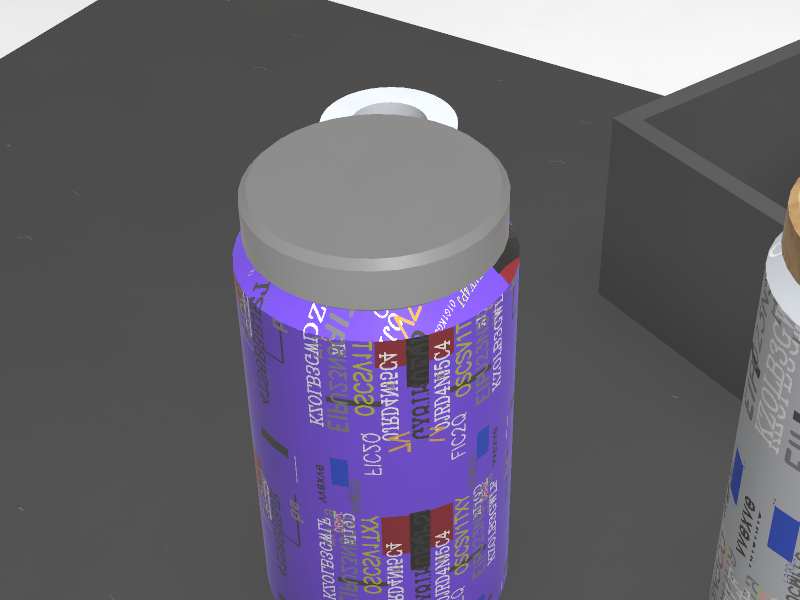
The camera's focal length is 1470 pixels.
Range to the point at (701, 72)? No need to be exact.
66 centimeters

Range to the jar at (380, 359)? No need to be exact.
34 centimeters

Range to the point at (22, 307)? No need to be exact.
54 centimeters

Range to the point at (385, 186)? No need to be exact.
35 centimeters

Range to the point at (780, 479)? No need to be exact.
36 centimeters

